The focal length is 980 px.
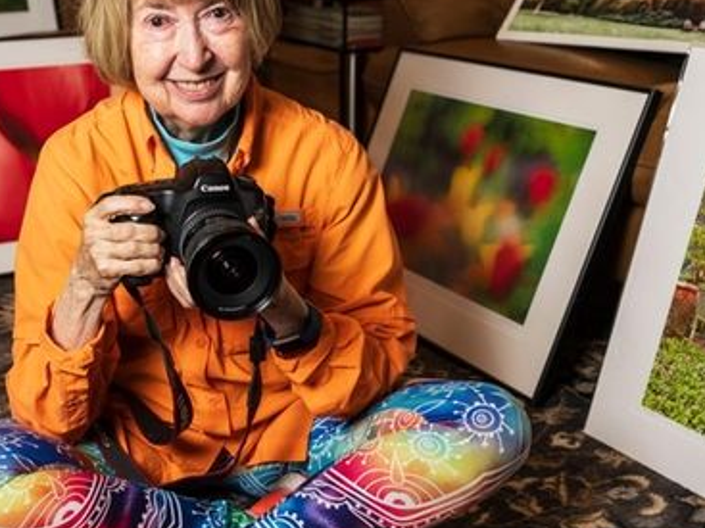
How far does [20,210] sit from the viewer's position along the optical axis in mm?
2380

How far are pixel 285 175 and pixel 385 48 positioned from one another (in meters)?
1.41

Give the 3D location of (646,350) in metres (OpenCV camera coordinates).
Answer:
(0.47, 0.14, 1.63)

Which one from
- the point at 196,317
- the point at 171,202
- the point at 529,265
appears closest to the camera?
the point at 171,202

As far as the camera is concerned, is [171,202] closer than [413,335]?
Yes

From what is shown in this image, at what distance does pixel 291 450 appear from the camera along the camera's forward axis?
130 cm

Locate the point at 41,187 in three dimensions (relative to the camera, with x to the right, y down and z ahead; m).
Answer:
(-0.38, -0.10, 1.18)

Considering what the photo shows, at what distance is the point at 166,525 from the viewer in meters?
1.14

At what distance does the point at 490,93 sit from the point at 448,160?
16 cm

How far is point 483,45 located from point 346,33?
569 millimetres

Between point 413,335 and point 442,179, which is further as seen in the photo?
point 442,179

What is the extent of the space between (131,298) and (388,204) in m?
1.07

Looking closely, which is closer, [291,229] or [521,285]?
[291,229]

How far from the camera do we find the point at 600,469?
163 cm

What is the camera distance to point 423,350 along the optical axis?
2.06 m

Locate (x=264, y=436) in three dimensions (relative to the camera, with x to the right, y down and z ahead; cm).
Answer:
(-12, 23, 128)

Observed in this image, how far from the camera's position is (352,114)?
2.73 meters

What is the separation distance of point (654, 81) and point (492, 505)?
41.5 inches

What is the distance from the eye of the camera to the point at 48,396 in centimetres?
109

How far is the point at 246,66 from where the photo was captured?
3.76ft

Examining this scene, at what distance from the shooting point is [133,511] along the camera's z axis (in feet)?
3.62

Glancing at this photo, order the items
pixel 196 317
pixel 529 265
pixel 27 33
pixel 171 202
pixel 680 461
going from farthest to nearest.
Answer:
pixel 27 33
pixel 529 265
pixel 680 461
pixel 196 317
pixel 171 202

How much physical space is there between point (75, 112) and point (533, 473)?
1.50m
